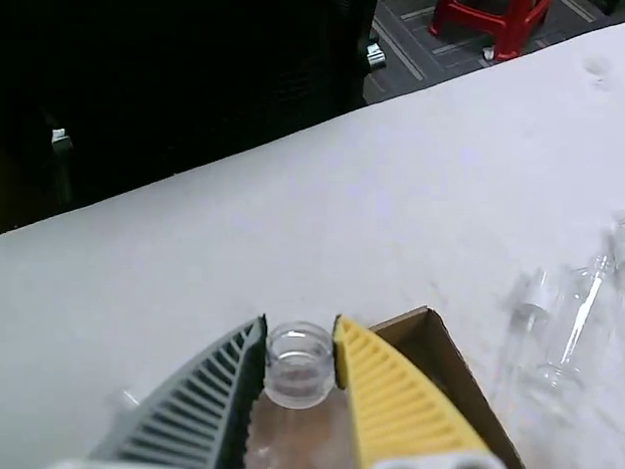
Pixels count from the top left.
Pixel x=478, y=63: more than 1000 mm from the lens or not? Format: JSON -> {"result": true}
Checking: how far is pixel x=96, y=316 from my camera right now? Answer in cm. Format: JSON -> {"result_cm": 40.0}
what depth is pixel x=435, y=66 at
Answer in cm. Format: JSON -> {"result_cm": 159.7}
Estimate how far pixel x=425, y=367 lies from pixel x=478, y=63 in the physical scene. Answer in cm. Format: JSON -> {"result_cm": 150.3}
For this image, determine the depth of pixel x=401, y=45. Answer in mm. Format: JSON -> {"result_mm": 1662}
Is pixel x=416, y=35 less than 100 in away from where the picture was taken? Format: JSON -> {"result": true}
